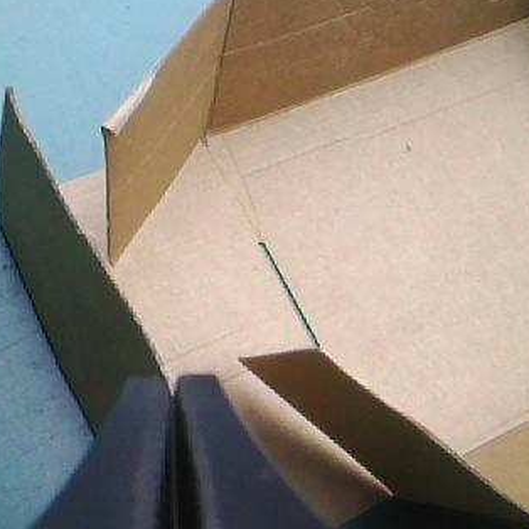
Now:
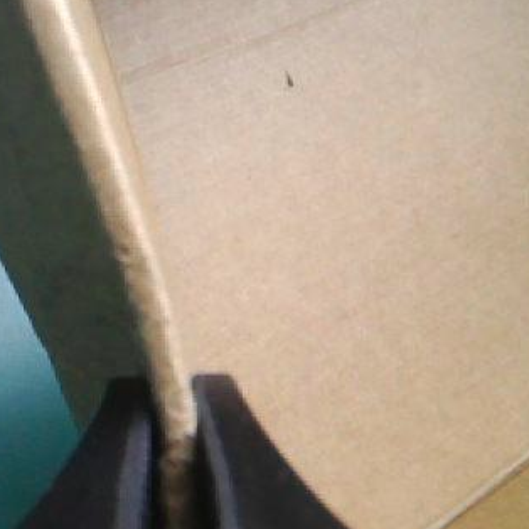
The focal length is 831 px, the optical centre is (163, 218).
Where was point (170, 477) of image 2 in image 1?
moved
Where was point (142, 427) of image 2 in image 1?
on the gripper
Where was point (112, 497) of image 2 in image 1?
on the gripper
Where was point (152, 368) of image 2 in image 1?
moved
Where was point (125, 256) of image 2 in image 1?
moved
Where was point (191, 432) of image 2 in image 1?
moved
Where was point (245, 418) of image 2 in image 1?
on the gripper
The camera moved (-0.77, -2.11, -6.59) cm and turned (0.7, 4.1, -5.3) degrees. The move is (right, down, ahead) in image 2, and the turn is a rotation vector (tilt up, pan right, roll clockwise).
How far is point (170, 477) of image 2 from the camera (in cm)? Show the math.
Match in image 1: it moved, so can't triangulate
Estimated depth ≈ 10.2 cm
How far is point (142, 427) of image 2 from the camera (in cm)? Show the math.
Match in image 1: it moves with the camera, so can't triangulate
Estimated depth ≈ 9.9 cm
